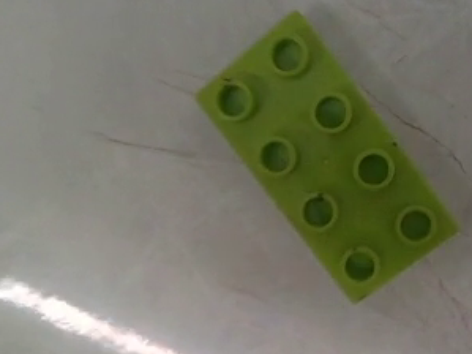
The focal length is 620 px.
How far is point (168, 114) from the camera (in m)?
0.158
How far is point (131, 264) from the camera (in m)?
0.166
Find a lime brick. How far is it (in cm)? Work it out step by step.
Location: (289, 108)
Endpoints: (245, 52), (407, 264)
Size in the image = sqrt((407 - 245)^2 + (264 - 52)^2) = 267 px
Physical size: about 6.2 cm
Distance = focal length * physical size / size in the image = 620 * 6.2 / 267 = 14.4 cm
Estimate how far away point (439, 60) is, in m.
0.148
